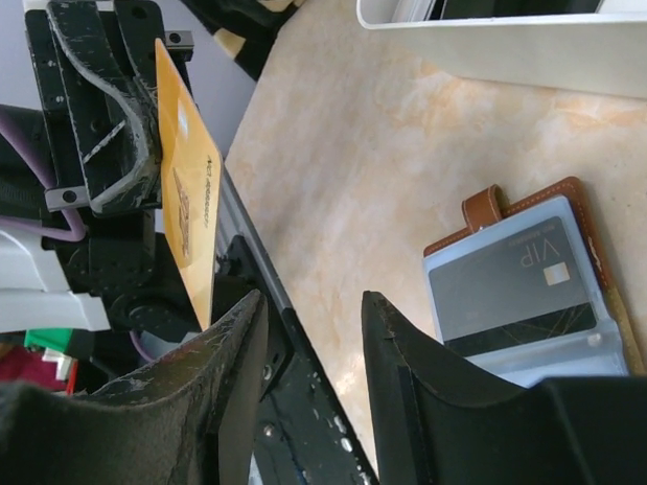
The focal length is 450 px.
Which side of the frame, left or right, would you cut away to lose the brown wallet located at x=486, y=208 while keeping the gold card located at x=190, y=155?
Right
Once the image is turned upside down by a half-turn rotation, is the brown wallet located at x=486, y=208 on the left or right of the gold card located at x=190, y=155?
Left
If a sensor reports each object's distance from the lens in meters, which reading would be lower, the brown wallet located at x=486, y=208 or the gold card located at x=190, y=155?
The gold card
